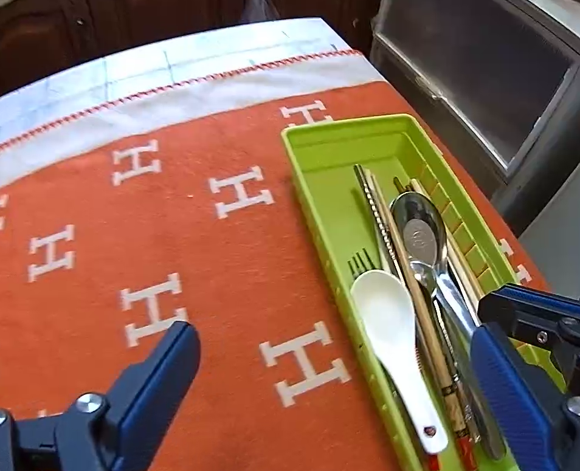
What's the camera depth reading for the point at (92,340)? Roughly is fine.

0.23m

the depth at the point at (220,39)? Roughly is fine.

0.46m

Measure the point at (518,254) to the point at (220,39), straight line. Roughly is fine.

0.45m

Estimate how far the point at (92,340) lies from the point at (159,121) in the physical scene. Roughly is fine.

0.23m

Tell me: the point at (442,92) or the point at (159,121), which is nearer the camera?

the point at (159,121)

